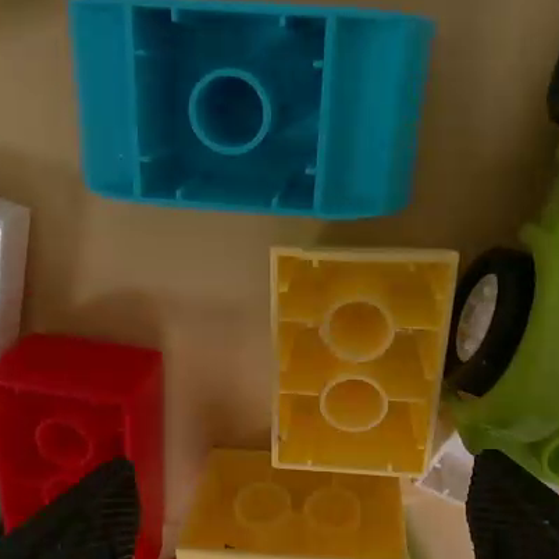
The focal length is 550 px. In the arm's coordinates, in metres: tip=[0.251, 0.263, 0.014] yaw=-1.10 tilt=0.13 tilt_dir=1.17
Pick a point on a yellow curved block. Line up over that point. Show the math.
Yellow curved block: at (294, 540)
Where the gripper would land: (312, 428)
Gap right in the picture ≈ -0.003 m
Gap up in the picture ≈ -0.026 m
Picture right, in the arm's axes = (cos(yaw), sin(yaw)) = (cos(-1.10), sin(-1.10)) = (0.454, -0.891)
Picture up, in the arm's axes = (-sin(yaw), cos(yaw)) = (0.891, 0.454)
Move = gap right · picture right + gap up · picture up = -0.003 · (0.454, -0.891) + (-0.026) · (0.891, 0.454) = (-0.025, -0.009) m
Goal = tip + move = (0.251, 0.263) + (-0.025, -0.009) = (0.226, 0.254) m
Distance to move = √((-0.025)² + (-0.009)²) = 0.027 m
Lined up already (within 0.02 m)? 0.027 ≥ 0.02, so no
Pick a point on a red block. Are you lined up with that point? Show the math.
Red block: at (75, 428)
Where the gripper would land: (312, 428)
Gap right in the picture ≈ -0.050 m
Gap up in the picture ≈ -0.003 m
Picture right, in the arm's axes = (cos(yaw), sin(yaw)) = (cos(-1.10), sin(-1.10)) = (0.454, -0.891)
Picture up, in the arm's axes = (-sin(yaw), cos(yaw)) = (0.891, 0.454)
Move = gap right · picture right + gap up · picture up = -0.050 · (0.454, -0.891) + (-0.003) · (0.891, 0.454) = (-0.025, 0.043) m
Goal = tip + move = (0.251, 0.263) + (-0.025, 0.043) = (0.226, 0.306) m
Distance to move = √((-0.025)² + 0.043²) = 0.050 m
Lined up (within 0.02 m)? 0.050 ≥ 0.02, so no
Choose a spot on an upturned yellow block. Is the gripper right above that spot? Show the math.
Upturned yellow block: at (353, 363)
Where the gripper would land: (312, 428)
Gap right in the picture ≈ 0.009 m
Gap up in the picture ≈ 0.015 m
Picture right, in the arm's axes = (cos(yaw), sin(yaw)) = (cos(-1.10), sin(-1.10)) = (0.454, -0.891)
Picture up, in the arm's axes = (-sin(yaw), cos(yaw)) = (0.891, 0.454)
Move = gap right · picture right + gap up · picture up = 0.009 · (0.454, -0.891) + 0.015 · (0.891, 0.454) = (0.017, -0.001) m
Goal = tip + move = (0.251, 0.263) + (0.017, -0.001) = (0.268, 0.262) m
Distance to move = √(0.017² + (-0.001)²) = 0.017 m
Lined up (within 0.02 m)? 0.017 < 0.02, so yes
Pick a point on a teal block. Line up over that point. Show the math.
Teal block: at (250, 104)
Where the gripper would land: (312, 428)
Gap right in the picture ≈ -0.010 m
Gap up in the picture ≈ 0.062 m
Picture right, in the arm's axes = (cos(yaw), sin(yaw)) = (cos(-1.10), sin(-1.10)) = (0.454, -0.891)
Picture up, in the arm's axes = (-sin(yaw), cos(yaw)) = (0.891, 0.454)
Move = gap right · picture right + gap up · picture up = -0.010 · (0.454, -0.891) + 0.062 · (0.891, 0.454) = (0.051, 0.037) m
Goal = tip + move = (0.251, 0.263) + (0.051, 0.037) = (0.302, 0.300) m
Distance to move = √(0.051² + 0.037²) = 0.063 m
Lined up already (within 0.02 m)? 0.063 ≥ 0.02, so no
